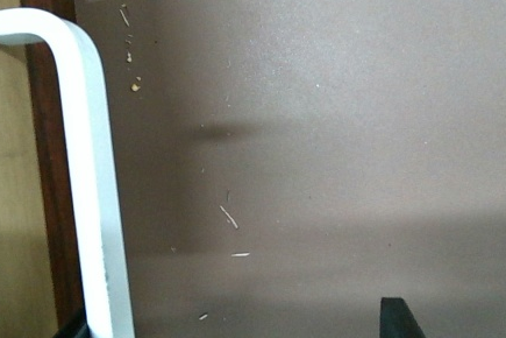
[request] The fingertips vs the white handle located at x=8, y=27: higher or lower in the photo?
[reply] The fingertips are lower in the photo.
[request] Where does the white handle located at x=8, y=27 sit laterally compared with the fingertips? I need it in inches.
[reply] 2.8 inches left to line up with the white handle located at x=8, y=27.
